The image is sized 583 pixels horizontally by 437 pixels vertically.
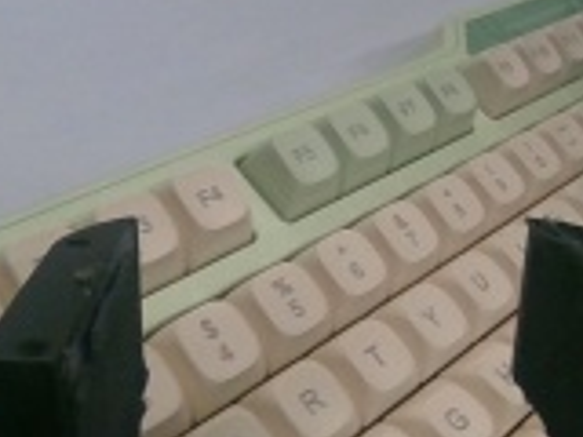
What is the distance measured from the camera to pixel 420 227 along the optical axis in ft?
0.597

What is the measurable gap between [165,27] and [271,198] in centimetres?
10.8

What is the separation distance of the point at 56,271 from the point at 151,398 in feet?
0.172

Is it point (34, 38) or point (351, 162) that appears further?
point (34, 38)

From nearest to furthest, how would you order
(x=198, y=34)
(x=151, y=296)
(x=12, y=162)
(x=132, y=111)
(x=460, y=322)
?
(x=151, y=296) < (x=460, y=322) < (x=12, y=162) < (x=132, y=111) < (x=198, y=34)

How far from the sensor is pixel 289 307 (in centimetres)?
15.4

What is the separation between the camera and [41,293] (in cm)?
8.1

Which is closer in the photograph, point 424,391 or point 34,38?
point 424,391

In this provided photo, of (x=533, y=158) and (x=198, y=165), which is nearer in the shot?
(x=198, y=165)

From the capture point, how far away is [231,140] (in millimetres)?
186

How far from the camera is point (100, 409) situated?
78mm

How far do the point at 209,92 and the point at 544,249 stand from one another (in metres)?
0.166

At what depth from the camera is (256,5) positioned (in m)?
0.288

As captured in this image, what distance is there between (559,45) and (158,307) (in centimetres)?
16.6

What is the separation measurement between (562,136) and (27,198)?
14.6 centimetres

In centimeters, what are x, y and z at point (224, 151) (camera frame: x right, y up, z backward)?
(-1.6, 1.5, -18.3)

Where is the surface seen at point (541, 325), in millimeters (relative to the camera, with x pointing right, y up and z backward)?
(30, -13, -98)

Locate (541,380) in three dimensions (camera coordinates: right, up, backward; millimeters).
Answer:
(30, -20, -97)

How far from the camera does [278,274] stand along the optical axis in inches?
6.19

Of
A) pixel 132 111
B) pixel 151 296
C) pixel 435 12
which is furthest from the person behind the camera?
pixel 435 12

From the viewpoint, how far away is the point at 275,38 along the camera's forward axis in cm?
27.8

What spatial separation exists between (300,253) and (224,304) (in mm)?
30

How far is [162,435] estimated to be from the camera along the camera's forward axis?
0.131m
